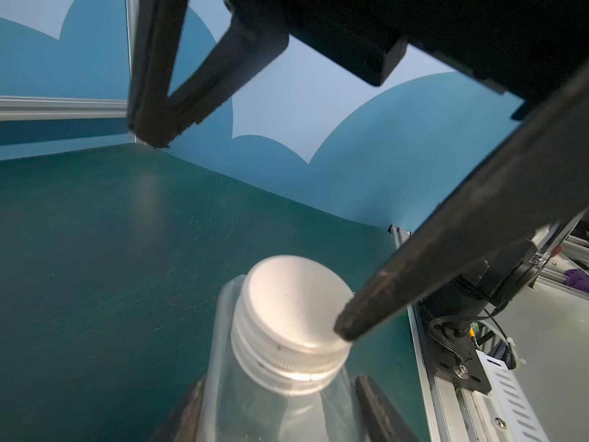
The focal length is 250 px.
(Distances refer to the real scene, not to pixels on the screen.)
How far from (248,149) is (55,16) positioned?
0.379 meters

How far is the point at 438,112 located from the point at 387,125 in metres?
0.088

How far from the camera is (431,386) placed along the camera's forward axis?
0.254 m

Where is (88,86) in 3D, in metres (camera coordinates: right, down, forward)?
(-0.419, -0.255, 0.516)

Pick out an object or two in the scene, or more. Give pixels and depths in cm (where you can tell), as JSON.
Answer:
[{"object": "white cap", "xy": [292, 325], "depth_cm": 6.8}, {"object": "wide flat-sided bottle", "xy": [272, 413]}]

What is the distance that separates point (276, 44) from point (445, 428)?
0.307 metres

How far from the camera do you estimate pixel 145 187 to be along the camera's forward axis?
444 millimetres

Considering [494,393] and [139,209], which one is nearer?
[494,393]

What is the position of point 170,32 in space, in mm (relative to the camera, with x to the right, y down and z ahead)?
(-38, -53, 78)

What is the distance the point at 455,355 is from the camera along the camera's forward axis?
0.279 m

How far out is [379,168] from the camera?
1.794 ft

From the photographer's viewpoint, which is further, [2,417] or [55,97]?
[55,97]

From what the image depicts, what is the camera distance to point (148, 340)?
0.212 meters

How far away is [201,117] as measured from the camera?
0.099 meters

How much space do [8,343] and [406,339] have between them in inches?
15.06

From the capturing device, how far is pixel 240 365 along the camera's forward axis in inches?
2.84

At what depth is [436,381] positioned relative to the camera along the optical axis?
0.845ft

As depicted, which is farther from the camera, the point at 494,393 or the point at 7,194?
the point at 7,194
